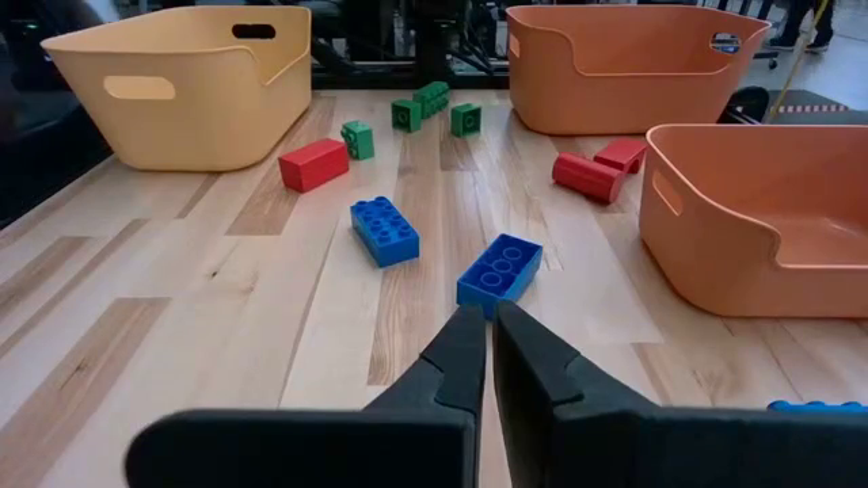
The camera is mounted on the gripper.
To drag the green brick near (357, 133) away from the blue block near (495, 279), should I pull it rightward in the picture? Answer: no
If something is placed just left of the green brick near (357, 133) in the picture, is it on the side of the green brick near (357, 133) that faces the blue block near (495, 279)? Answer: no
